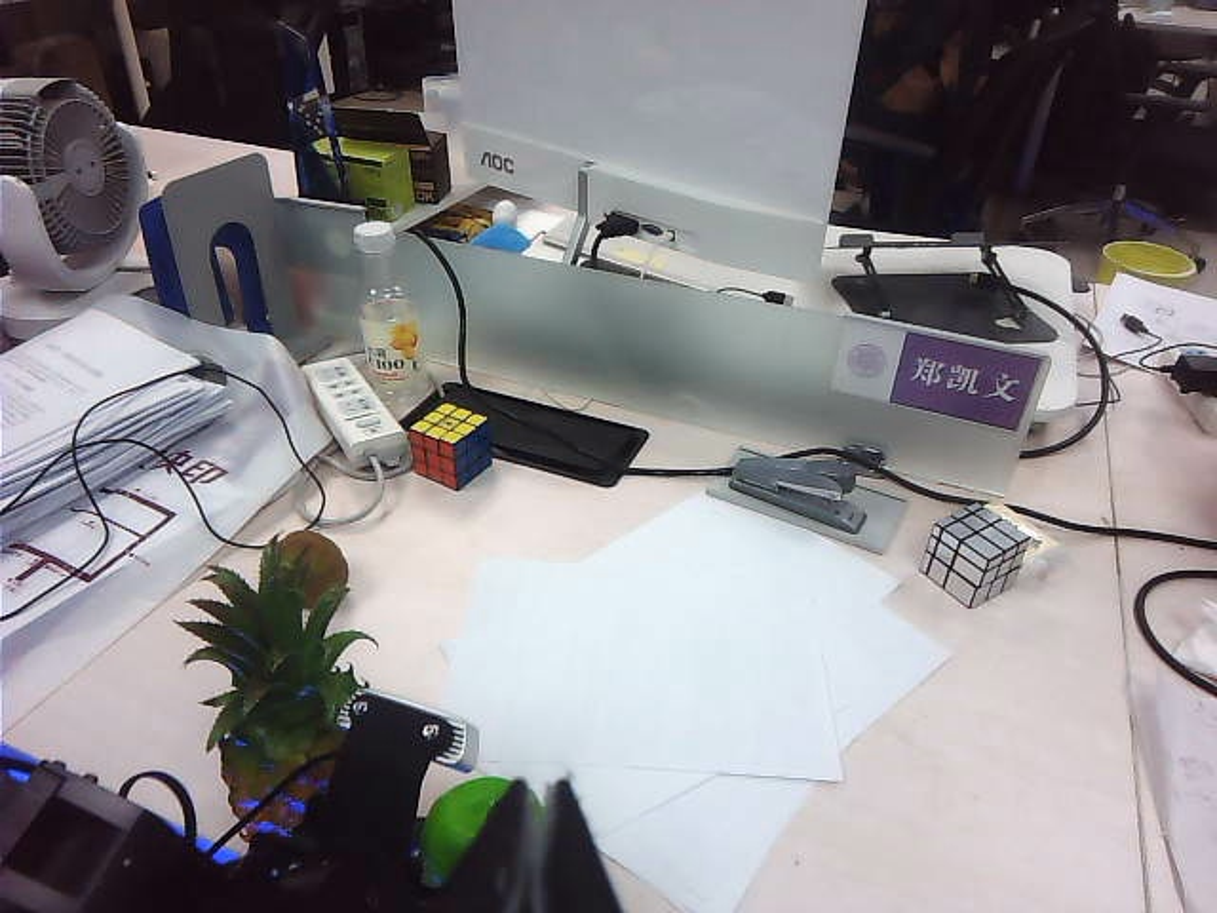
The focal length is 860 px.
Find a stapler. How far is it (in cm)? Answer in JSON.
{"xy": [801, 493], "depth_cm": 85.4}
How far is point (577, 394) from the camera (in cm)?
103.2
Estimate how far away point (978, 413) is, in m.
0.84
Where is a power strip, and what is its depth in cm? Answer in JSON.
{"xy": [358, 411], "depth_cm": 91.1}
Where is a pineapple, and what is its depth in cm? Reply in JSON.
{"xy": [278, 666], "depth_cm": 45.5}
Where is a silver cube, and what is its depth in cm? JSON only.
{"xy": [976, 554], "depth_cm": 73.4}
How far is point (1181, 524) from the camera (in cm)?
85.8
